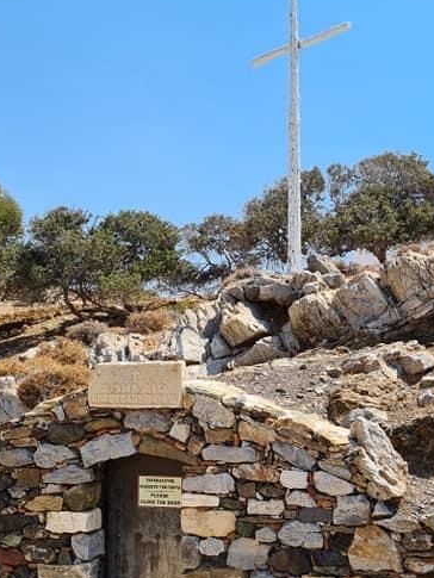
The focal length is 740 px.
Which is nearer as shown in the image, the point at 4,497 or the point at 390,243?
the point at 4,497

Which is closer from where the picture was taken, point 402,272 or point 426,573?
point 426,573

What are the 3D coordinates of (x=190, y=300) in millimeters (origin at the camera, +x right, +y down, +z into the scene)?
(-885, 433, 25829)

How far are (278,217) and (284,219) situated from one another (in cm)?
25

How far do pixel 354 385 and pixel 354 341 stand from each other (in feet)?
13.9

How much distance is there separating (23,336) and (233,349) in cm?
1008

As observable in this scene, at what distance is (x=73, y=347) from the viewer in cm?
1857

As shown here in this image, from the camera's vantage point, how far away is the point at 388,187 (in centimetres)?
3038

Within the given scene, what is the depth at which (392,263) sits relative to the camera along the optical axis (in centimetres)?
1533

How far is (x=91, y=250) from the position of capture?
2635 centimetres

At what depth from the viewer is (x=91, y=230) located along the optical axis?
28780 mm

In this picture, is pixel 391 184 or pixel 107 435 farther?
pixel 391 184

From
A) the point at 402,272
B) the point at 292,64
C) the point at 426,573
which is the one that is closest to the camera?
the point at 426,573

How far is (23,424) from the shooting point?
26.3 feet

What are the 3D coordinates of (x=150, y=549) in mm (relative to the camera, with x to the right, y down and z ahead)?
(-717, 2841, 8011)

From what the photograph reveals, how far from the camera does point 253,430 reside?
712 cm

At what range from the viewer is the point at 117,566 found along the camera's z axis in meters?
8.11

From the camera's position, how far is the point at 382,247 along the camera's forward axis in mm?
28303

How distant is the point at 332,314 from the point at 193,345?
3091 millimetres

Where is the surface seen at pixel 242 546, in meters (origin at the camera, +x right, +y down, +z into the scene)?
(0.25, 2.51, 7.10)

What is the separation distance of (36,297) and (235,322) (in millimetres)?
12875

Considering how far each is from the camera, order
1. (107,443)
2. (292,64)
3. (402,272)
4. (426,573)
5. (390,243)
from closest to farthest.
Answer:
(426,573) < (107,443) < (402,272) < (292,64) < (390,243)

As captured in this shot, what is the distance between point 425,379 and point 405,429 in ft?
8.06
